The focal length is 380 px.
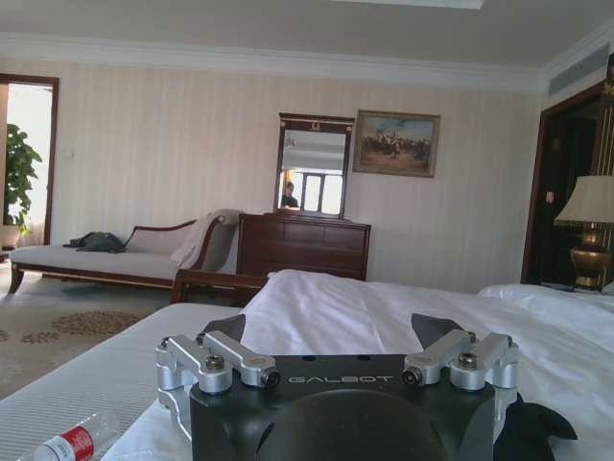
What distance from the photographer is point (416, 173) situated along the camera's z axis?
3.755 metres

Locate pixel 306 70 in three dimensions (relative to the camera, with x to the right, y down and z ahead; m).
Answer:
(-0.025, -1.654, 3.769)

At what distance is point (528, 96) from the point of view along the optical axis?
12.037 feet

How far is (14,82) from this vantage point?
392.4cm

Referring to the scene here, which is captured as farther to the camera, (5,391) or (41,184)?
(41,184)

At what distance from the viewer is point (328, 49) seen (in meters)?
3.614

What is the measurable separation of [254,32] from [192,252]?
2.045m

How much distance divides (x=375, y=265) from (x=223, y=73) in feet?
8.140

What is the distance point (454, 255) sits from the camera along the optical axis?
377.9 centimetres

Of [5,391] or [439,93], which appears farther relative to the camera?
[439,93]

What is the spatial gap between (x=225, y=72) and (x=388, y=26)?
165.5 centimetres

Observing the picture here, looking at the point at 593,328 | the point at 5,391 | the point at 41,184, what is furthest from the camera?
the point at 41,184

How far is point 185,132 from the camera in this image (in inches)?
151.76

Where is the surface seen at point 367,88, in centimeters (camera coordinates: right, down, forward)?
(58.5, -146.3, 374.8)

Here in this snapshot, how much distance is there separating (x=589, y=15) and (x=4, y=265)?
6108 mm

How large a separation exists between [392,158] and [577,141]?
165.0 centimetres

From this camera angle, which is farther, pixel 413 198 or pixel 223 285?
pixel 413 198

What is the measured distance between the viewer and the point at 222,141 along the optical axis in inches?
151.22

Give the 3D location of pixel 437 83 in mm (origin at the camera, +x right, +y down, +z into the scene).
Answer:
(1272, -1508, 3711)

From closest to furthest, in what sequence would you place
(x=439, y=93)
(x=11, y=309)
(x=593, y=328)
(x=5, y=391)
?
1. (x=593, y=328)
2. (x=5, y=391)
3. (x=11, y=309)
4. (x=439, y=93)

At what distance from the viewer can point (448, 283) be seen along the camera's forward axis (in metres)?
3.789

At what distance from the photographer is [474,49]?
3.346 metres

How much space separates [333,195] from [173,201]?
5.407ft
